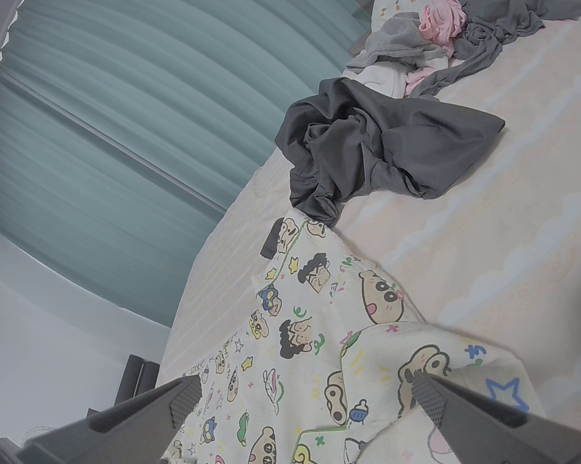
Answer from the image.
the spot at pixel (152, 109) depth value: 1.22 m
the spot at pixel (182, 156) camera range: 1.39 m
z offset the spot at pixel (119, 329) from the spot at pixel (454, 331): 1.76 m
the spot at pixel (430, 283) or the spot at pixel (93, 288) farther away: The spot at pixel (93, 288)
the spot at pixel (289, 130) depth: 0.30 m
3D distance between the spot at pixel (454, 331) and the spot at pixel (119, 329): 2.74 m
